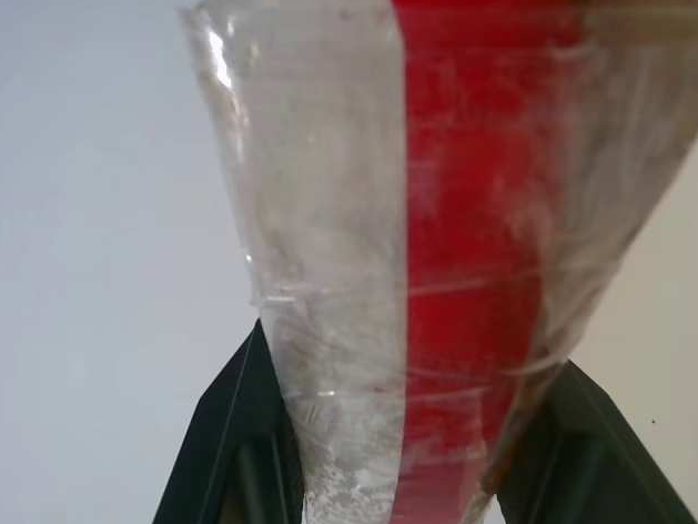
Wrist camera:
Along the camera's viewing axis, the surface at (240, 433) is 62 mm out.
The camera is separated from the surface at (414, 462) by 65 mm.
The distance from the camera to the surface at (588, 391) is 73 mm.
From the viewpoint of this photo, the surface at (201, 451) is 60 mm away.
The distance between the lens and the surface at (676, 499) is 61 mm.
The surface at (580, 380) is at a depth of 74 mm.
From where the picture was taken, the surface at (378, 460) is about 66 mm away.
